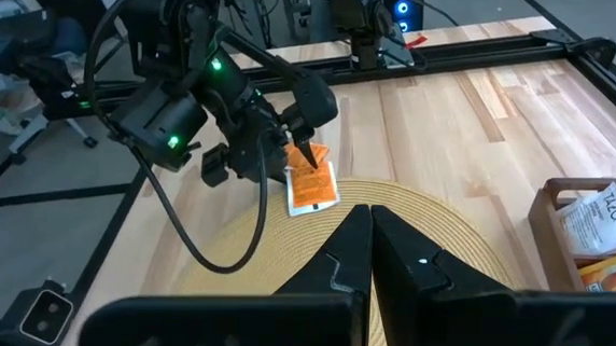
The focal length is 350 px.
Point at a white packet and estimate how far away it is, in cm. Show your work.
Pixel: (601, 224)
Edge pixels: (593, 194), (614, 251)
Span in the image = sqrt((614 - 593)^2 + (251 - 194)^2) = 61 px
True span: about 5.9 cm
Depth = focal length * true span / span in the image = 350 * 5.9 / 61 = 33.9 cm
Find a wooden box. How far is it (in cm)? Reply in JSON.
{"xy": [561, 264], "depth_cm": 32.2}
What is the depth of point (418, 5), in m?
2.123
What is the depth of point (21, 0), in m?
2.009
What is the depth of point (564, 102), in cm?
54.8
